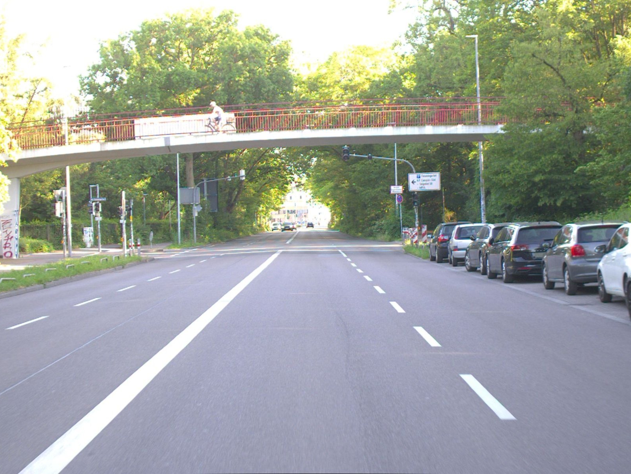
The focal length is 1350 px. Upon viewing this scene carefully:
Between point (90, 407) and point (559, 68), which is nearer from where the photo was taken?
point (90, 407)

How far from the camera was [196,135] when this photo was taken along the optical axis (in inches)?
2494

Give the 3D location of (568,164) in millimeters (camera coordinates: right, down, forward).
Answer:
(10839, -3083, 57837)

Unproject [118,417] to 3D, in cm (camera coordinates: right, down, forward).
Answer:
(-152, 138, 1043)

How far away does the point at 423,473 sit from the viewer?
819cm

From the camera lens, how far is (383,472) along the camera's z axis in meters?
8.23

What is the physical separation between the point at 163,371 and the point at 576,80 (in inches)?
1721

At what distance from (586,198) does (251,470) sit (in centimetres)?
4692

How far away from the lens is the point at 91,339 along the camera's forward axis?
694 inches

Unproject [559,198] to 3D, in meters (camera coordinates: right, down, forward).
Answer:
(9.70, -1.50, 53.64)

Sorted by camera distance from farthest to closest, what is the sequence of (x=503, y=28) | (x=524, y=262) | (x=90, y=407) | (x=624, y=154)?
(x=503, y=28) → (x=624, y=154) → (x=524, y=262) → (x=90, y=407)

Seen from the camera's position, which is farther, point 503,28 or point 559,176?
point 503,28

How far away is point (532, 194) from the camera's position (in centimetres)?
5509

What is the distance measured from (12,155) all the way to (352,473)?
46750 millimetres

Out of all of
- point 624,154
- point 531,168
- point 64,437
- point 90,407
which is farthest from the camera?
point 531,168

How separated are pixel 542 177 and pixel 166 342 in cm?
3905

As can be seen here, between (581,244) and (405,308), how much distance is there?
18.4 ft

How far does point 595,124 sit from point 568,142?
3437 mm

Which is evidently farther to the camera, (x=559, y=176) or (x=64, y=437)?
(x=559, y=176)

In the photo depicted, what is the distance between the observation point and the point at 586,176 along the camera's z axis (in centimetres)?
5387

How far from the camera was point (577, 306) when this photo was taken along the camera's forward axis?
23.8 m

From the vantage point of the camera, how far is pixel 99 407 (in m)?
11.1

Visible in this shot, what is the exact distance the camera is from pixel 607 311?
22.6 meters
